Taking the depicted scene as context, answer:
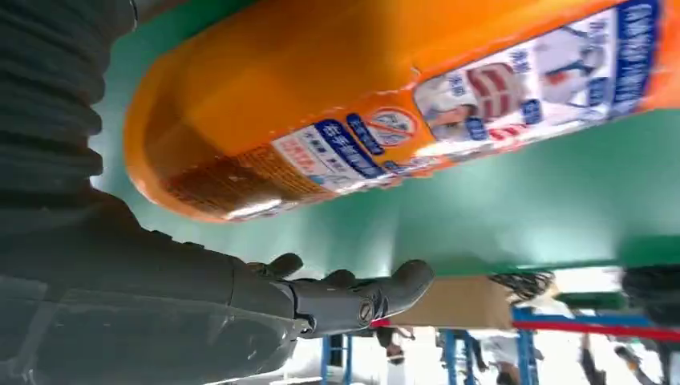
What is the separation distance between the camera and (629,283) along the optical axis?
0.645 metres

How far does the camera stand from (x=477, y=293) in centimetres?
71.5

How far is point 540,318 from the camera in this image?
6.586 feet

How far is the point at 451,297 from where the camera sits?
0.736 m

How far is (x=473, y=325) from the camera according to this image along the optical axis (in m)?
0.699

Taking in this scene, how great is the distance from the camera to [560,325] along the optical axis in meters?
1.960

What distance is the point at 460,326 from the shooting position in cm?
70.9
